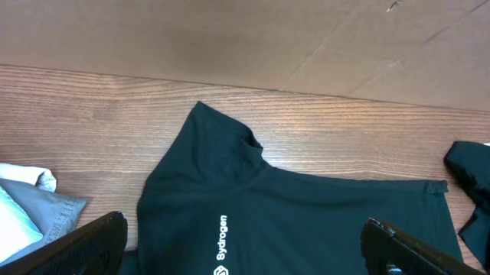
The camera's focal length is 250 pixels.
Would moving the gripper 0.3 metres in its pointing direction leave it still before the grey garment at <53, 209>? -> nope
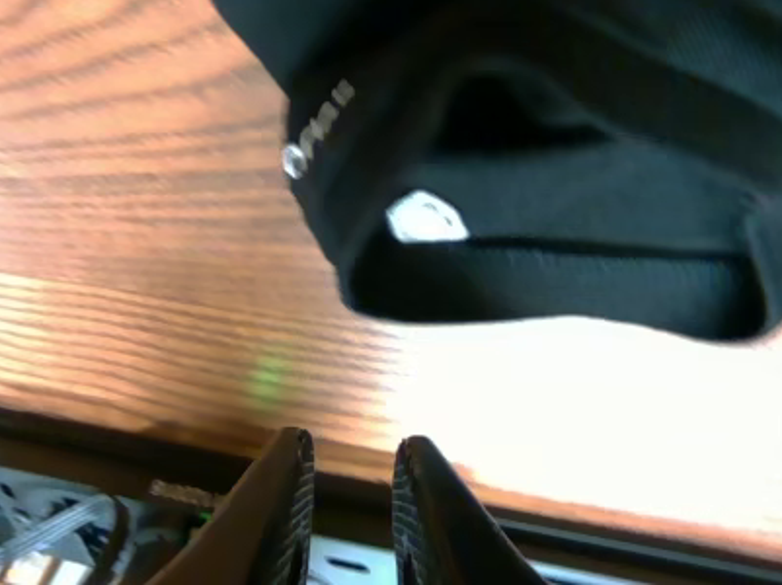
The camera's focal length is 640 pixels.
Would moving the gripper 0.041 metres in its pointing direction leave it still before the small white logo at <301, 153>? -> yep
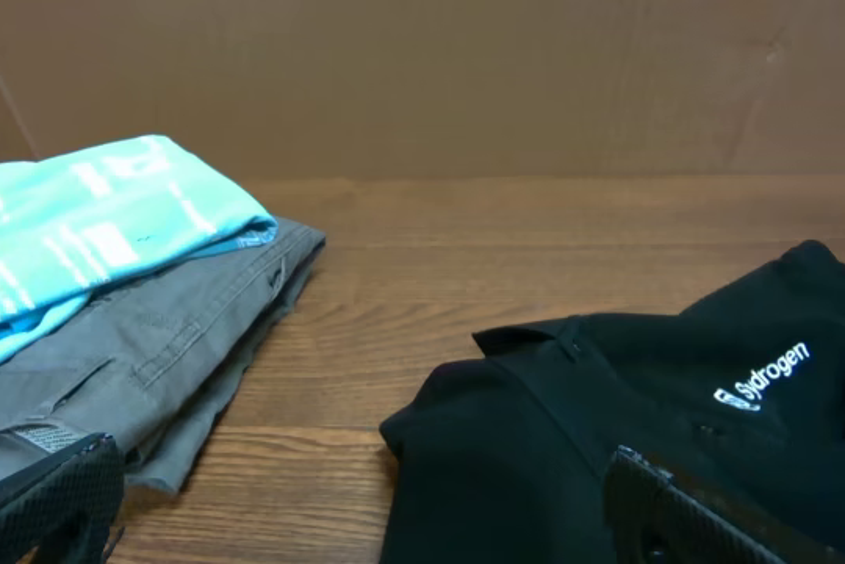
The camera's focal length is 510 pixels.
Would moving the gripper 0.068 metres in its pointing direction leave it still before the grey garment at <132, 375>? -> yep
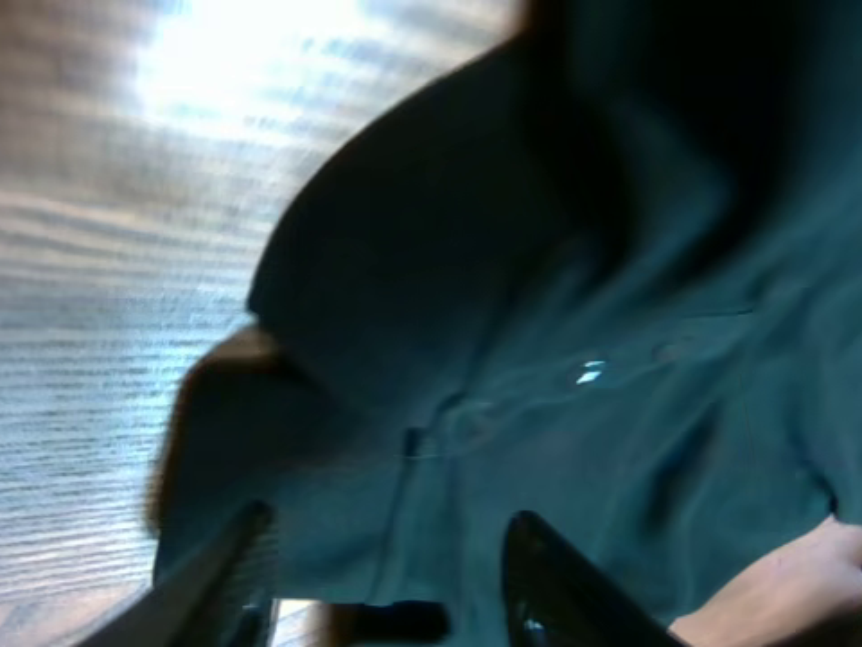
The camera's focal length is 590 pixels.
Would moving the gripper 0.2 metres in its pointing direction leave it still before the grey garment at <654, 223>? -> nope
